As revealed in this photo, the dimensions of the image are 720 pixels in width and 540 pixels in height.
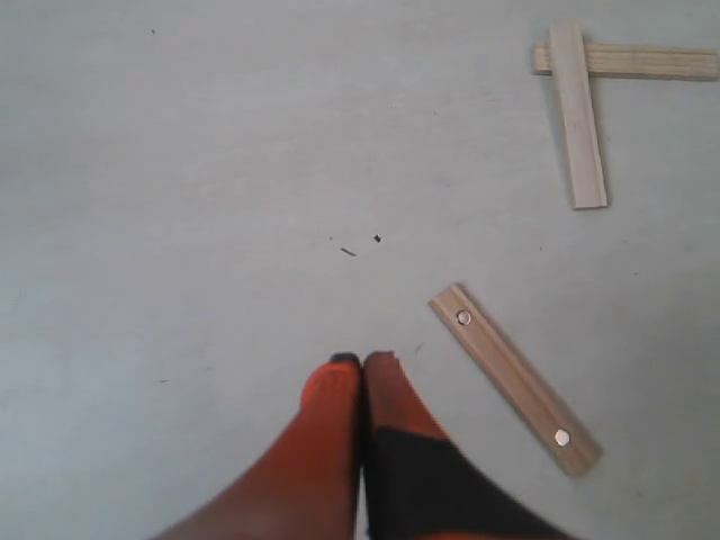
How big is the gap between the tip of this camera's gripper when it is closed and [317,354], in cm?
16.3

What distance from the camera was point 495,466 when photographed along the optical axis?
0.885 feet

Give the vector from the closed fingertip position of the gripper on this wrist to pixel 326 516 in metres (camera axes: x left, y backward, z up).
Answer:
(0.005, 0.058, 0.002)

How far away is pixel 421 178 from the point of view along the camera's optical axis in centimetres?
30.7

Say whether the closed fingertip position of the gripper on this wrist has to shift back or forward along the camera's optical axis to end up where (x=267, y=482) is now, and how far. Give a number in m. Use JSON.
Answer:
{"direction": "back", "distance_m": 0.050}

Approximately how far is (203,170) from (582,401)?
23.1cm

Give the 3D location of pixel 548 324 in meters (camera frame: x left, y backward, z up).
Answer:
(-0.099, -0.290, -0.041)

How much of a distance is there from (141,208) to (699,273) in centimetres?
30.0

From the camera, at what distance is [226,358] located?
0.276m

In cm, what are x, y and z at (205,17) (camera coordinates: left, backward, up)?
(8.9, -32.6, 13.3)

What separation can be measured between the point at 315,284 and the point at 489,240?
0.097 metres

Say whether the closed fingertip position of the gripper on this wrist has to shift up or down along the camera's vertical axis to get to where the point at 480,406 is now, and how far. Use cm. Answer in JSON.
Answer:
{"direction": "down", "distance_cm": 4.9}

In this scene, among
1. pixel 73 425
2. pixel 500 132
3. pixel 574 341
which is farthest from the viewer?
pixel 500 132

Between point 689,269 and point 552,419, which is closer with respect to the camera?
point 552,419

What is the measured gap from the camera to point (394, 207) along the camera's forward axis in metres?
0.302

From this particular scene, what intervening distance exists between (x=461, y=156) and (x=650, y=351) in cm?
14.2

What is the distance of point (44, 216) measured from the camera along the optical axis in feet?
0.955

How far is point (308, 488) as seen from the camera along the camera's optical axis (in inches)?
2.71

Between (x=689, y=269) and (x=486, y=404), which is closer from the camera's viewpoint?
(x=486, y=404)

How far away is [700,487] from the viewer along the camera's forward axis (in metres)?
0.272

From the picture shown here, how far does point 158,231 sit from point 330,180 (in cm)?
9.5

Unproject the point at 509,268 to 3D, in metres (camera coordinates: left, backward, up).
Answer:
(-0.081, -0.296, -0.012)

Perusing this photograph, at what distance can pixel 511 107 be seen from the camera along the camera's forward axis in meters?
0.322

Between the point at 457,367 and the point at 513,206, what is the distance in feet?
0.308

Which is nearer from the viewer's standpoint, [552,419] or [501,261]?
[552,419]

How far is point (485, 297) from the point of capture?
29.2 centimetres

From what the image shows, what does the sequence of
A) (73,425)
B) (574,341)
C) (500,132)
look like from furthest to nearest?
(500,132) > (574,341) > (73,425)
